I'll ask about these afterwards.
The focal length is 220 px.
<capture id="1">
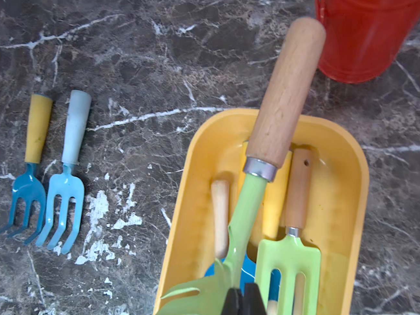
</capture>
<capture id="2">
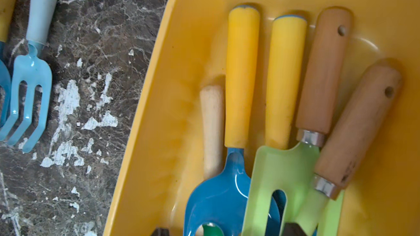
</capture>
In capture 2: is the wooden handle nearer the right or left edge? right
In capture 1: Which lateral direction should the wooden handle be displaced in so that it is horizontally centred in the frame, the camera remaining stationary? left
